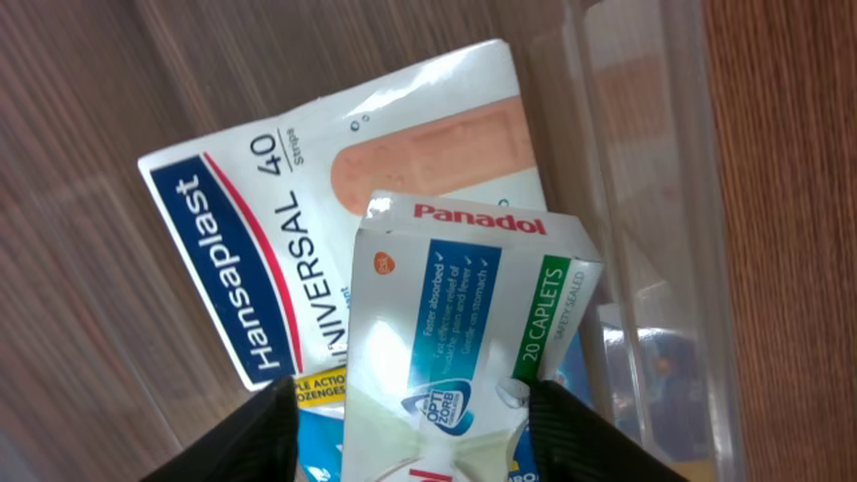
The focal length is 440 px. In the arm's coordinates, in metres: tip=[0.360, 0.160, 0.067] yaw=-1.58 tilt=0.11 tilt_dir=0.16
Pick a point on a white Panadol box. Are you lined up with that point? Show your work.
White Panadol box: pixel (474, 273)
Where the gripper would land: (424, 383)
Error right in the image ~ 0.011 m
Error up in the image ~ 0.029 m
Image right, in the arm's axes = (cos(yaw), sin(yaw)) = (cos(-1.58), sin(-1.58)) = (-0.009, -1.000)
Image up, in the arm's axes = (-sin(yaw), cos(yaw)) = (1.000, -0.009)
Move = error right * image right + error up * image up = 0.011 * (-0.009, -1.000) + 0.029 * (1.000, -0.009) = (0.029, -0.011) m
New position = tip + move = (0.360, 0.160) + (0.029, -0.011) = (0.389, 0.149) m
Distance to move = sqrt(0.029**2 + (-0.011)**2) = 0.031 m
Lined up (within 0.02 m)? 0.031 >= 0.02, so no
